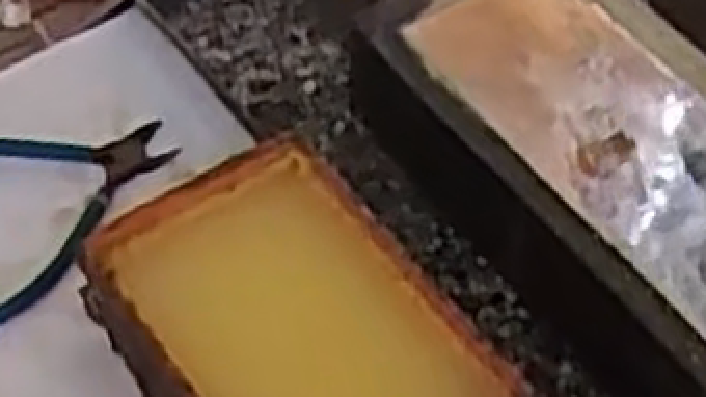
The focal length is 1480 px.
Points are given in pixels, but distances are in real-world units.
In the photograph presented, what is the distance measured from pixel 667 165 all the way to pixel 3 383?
0.348m

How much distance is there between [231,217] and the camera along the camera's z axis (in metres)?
0.739

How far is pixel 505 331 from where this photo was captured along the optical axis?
769mm

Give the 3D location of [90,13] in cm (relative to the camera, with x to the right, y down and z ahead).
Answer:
(-16.3, -11.5, 92.0)

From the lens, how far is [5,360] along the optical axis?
749 mm

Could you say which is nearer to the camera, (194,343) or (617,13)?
(194,343)

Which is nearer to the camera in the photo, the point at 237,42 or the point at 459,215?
the point at 459,215

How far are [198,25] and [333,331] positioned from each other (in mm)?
268

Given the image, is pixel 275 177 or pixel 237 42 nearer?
pixel 275 177

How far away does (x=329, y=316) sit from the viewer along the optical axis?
2.323ft

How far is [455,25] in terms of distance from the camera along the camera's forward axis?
77.9 centimetres

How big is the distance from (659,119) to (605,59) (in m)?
0.049

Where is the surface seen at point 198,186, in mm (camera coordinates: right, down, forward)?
(-77, -6, 742)

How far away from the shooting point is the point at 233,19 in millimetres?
900

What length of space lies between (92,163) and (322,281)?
0.179 meters

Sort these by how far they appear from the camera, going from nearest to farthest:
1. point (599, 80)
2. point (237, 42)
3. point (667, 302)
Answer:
point (667, 302), point (599, 80), point (237, 42)

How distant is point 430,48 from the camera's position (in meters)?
0.768

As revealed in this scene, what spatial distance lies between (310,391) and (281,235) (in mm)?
82

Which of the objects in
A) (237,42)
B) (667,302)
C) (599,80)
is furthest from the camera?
(237,42)

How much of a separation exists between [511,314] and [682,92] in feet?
0.473

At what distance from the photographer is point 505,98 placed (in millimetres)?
753

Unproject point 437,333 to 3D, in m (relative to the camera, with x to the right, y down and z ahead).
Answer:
(0.039, 0.063, 0.692)

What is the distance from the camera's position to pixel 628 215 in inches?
28.06
